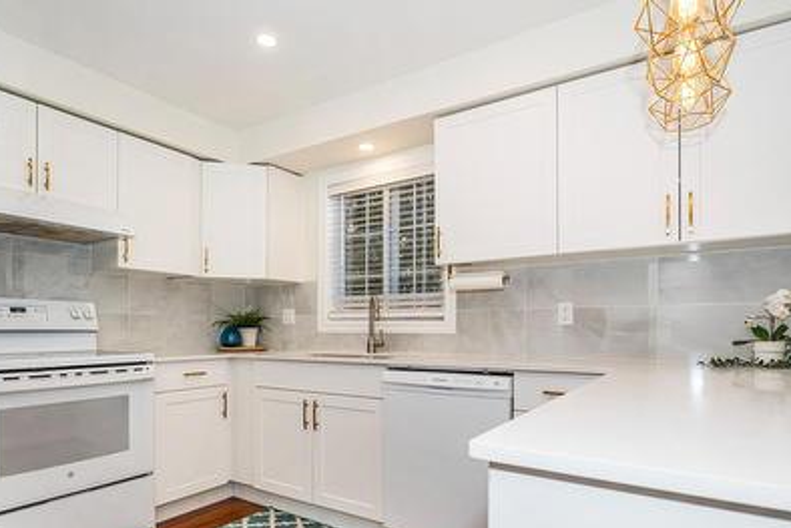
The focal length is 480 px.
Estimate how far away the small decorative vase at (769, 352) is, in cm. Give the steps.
Endpoints: (751, 348), (786, 348)
Real size ≈ 12.5 cm
Apparent size = 786 − 751 = 35 px
Distance from the camera = focal length × real size / apparent size = 480 × 12.5 / 35 = 171.4 cm
